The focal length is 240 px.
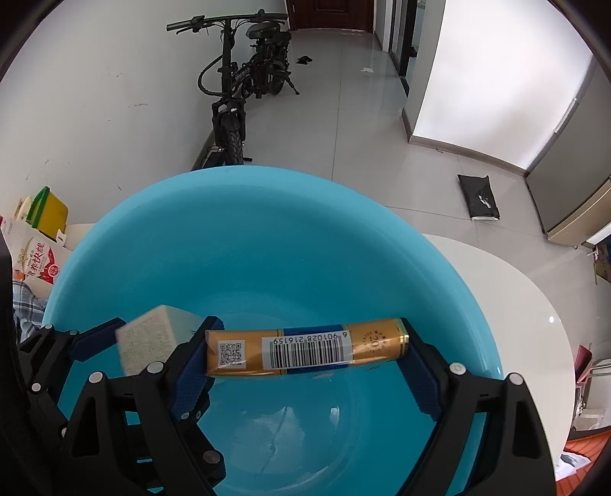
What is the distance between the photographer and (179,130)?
98.7cm

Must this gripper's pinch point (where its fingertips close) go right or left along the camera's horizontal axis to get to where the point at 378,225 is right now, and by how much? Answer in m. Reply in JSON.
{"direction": "right", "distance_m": 0.033}

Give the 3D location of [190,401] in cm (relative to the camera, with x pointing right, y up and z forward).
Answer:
(-4.2, -5.4, 6.8)

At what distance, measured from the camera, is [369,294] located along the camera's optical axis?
4.97 inches

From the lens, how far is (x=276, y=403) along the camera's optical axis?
7.01 inches

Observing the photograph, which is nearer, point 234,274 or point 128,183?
point 234,274

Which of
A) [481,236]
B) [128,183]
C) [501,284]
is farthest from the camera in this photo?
[481,236]

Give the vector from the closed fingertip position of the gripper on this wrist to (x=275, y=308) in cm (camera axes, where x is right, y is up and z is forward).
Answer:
(-2.4, -0.6, 5.7)

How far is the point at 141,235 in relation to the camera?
0.443ft

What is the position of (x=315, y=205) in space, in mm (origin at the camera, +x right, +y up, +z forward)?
(6, 25, 114)

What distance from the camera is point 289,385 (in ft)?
0.587

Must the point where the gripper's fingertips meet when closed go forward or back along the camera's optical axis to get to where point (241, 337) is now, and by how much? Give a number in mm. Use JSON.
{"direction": "back", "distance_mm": 43}

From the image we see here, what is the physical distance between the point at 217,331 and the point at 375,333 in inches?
2.54

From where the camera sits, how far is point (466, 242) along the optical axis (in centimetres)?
93.5

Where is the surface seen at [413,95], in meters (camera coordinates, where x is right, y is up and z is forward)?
(0.635, 0.933, 1.019)

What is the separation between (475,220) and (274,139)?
122.7cm

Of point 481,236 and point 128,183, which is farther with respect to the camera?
point 481,236

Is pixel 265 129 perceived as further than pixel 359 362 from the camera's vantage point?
Yes

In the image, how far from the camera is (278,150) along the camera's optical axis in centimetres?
124.4

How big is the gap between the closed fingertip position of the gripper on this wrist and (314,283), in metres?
0.032

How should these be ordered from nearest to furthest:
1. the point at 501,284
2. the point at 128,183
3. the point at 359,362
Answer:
the point at 359,362 < the point at 501,284 < the point at 128,183

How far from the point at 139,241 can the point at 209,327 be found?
95 millimetres

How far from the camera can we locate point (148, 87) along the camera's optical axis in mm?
661

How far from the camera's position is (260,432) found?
0.540ft

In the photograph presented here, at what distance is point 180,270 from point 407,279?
0.156m

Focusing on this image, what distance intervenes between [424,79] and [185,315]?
4.443 feet

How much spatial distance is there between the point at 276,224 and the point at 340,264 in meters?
0.042
